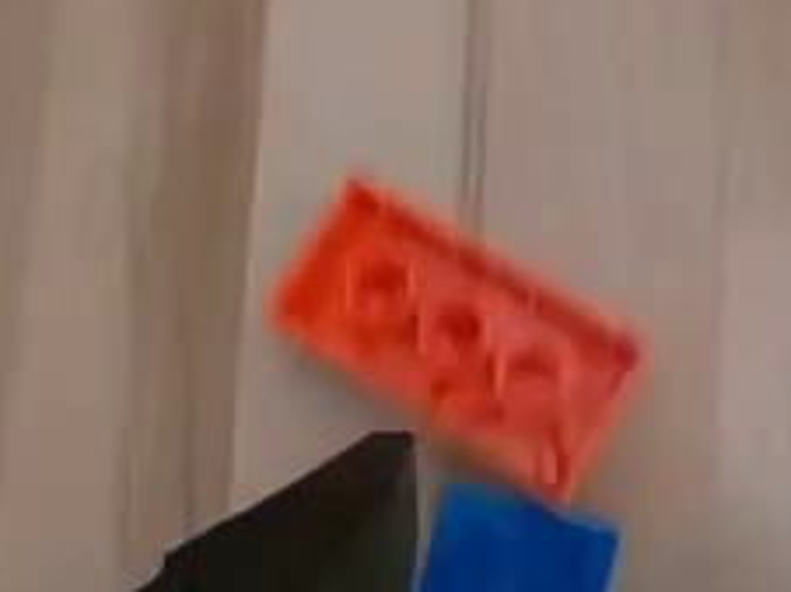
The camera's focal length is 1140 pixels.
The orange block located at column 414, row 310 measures 3.0 cm across.
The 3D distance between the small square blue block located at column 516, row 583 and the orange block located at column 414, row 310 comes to 5.1 cm.
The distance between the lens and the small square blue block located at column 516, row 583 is 19.6 cm.
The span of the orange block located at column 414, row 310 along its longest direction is 6.4 cm.
